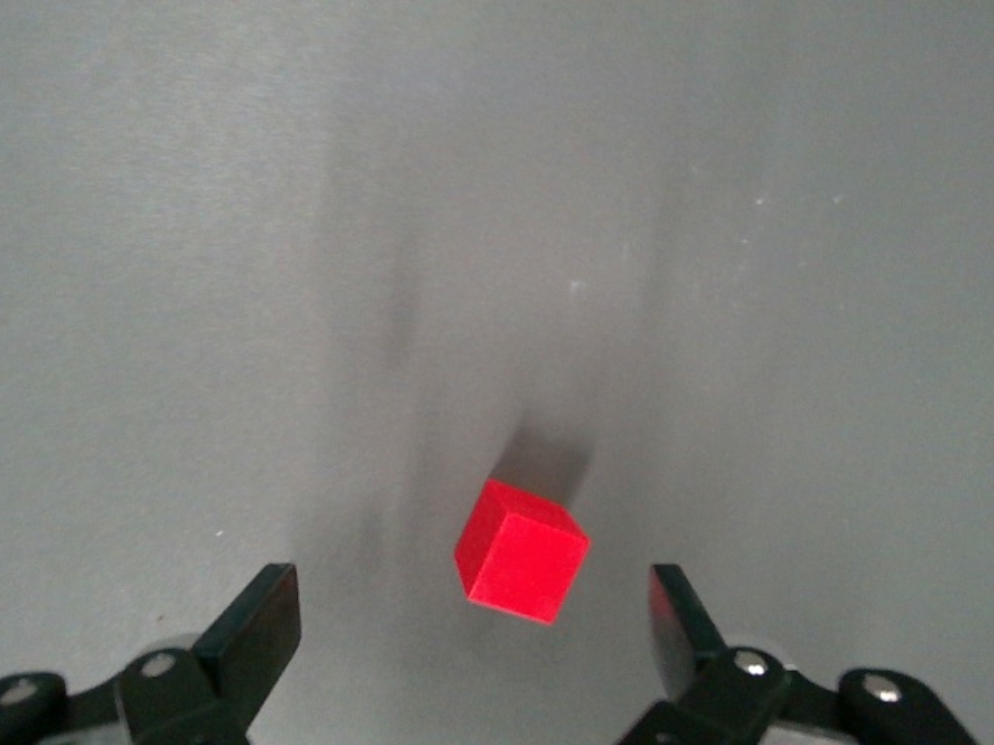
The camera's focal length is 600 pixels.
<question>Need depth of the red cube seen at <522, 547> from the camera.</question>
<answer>Roughly 20.7 centimeters.</answer>
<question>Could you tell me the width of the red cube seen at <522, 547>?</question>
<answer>Just about 4.7 centimeters.</answer>
